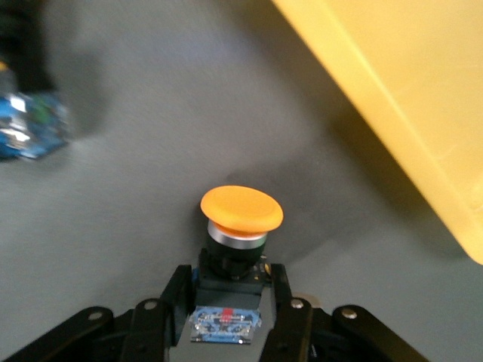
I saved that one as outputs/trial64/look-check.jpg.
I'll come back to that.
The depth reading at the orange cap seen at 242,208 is 5 inches.
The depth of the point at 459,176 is 7 inches.
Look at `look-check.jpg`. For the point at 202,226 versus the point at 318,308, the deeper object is the point at 202,226.
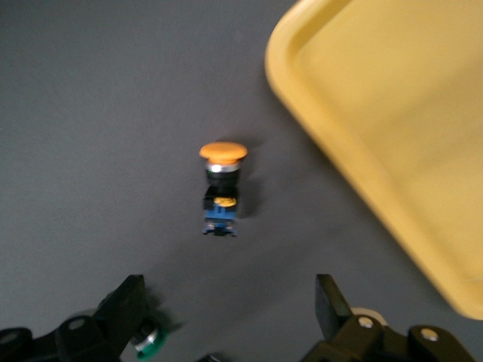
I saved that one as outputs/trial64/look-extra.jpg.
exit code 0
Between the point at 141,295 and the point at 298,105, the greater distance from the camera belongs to the point at 298,105.
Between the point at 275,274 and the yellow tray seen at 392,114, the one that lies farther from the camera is the point at 275,274.
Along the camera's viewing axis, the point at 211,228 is 10 inches out.
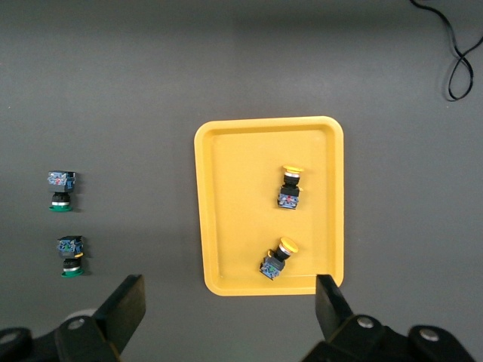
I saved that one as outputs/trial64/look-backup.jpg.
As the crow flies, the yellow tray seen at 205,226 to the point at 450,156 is 19 inches.
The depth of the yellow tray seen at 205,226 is 22 inches.
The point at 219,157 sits 22 inches from the camera.
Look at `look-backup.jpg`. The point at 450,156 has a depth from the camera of 21 inches.
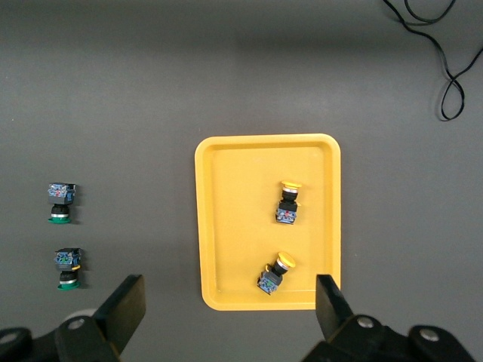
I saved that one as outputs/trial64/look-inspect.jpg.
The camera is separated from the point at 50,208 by 23 inches.
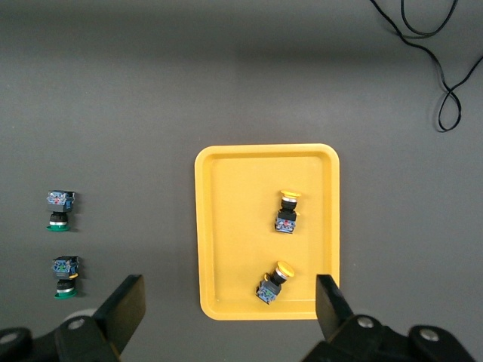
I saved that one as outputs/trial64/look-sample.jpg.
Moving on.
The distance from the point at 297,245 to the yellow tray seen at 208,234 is 7 inches.
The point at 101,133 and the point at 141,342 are 17 inches apart.
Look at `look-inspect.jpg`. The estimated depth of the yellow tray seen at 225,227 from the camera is 23 inches.
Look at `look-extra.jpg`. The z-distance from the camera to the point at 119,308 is 5 inches.
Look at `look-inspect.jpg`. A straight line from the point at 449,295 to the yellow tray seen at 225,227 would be 18 inches long.
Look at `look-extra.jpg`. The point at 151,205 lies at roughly 11 inches from the camera.
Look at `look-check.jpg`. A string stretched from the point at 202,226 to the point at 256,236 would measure 2 inches.
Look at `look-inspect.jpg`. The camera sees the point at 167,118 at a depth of 22 inches.
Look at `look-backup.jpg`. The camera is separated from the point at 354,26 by 20 inches.
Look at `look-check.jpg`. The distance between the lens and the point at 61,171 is 6 inches.
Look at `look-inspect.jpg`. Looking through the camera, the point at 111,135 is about 22 inches away.
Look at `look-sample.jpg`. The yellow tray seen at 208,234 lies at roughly 22 inches from the camera.
